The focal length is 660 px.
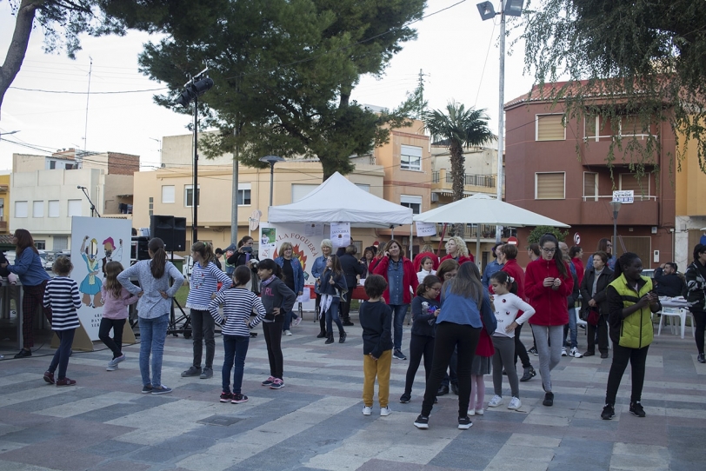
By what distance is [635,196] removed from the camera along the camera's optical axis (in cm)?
3366

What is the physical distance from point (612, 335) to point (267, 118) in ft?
65.8

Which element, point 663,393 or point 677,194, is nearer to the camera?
point 663,393

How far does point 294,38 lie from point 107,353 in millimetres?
15044

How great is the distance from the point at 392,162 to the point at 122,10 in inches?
1297

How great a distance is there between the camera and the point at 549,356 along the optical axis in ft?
25.0

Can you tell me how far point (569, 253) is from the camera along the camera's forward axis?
1138 centimetres

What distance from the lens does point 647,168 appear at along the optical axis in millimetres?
28797

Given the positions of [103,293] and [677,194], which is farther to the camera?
[677,194]

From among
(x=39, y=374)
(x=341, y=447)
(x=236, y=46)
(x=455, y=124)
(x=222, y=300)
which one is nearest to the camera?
(x=341, y=447)

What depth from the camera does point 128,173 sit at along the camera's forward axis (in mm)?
57125

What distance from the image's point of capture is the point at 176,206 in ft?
149

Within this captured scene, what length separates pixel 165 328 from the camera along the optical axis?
26.6 feet

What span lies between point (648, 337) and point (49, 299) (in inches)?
275

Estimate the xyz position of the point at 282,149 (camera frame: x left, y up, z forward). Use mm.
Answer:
(2683, 3276, 25125)

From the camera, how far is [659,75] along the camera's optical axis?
7953 mm

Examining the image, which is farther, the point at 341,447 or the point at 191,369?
the point at 191,369

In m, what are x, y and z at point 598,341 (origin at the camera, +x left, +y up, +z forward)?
(-4.09, -1.77, 11.04)

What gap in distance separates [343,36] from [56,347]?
52.5 ft

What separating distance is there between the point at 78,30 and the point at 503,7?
1391cm

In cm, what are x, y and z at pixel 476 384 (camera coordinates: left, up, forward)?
(-130, -156, 695)

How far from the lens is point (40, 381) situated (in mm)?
8609

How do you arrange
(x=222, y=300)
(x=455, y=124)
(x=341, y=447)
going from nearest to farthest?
(x=341, y=447) < (x=222, y=300) < (x=455, y=124)
